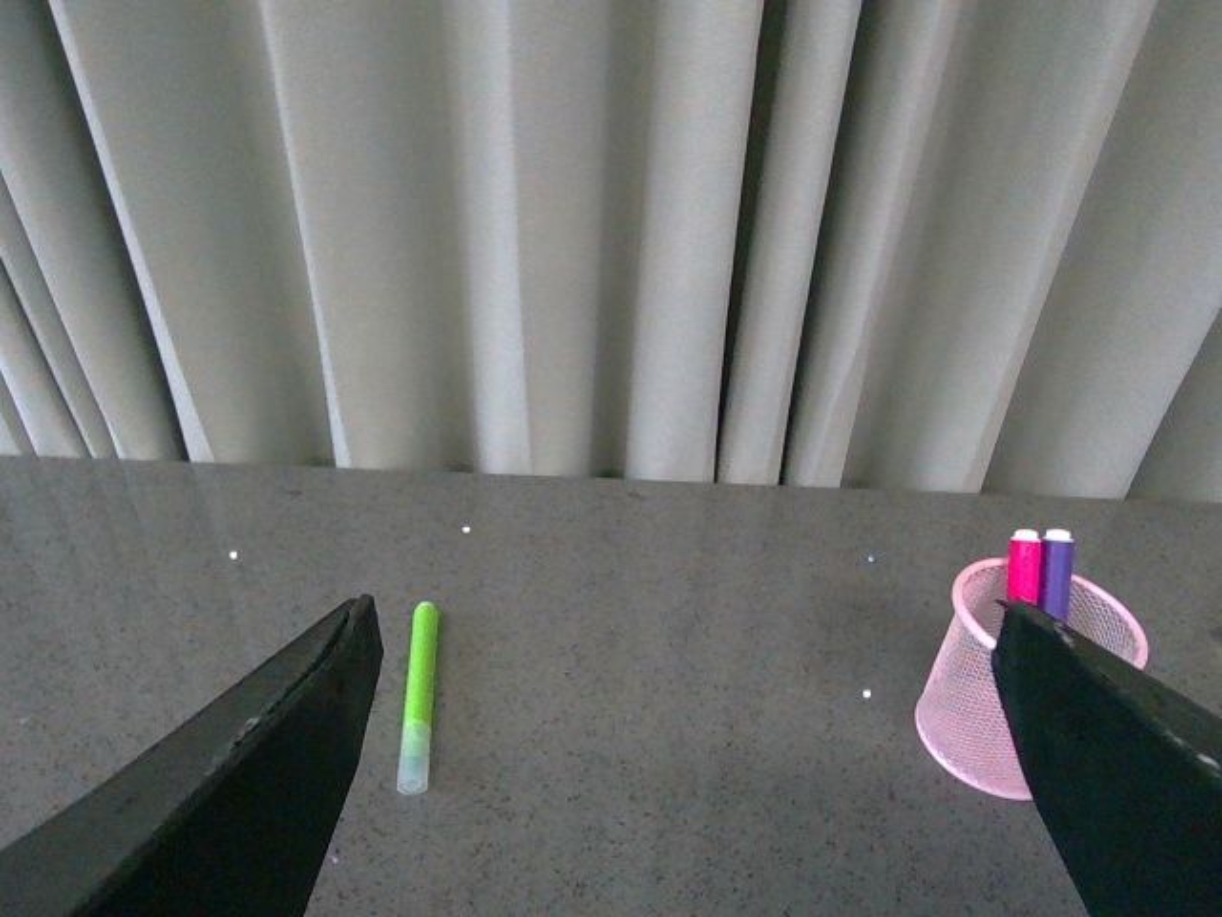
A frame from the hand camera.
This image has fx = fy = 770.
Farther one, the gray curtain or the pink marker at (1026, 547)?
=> The gray curtain
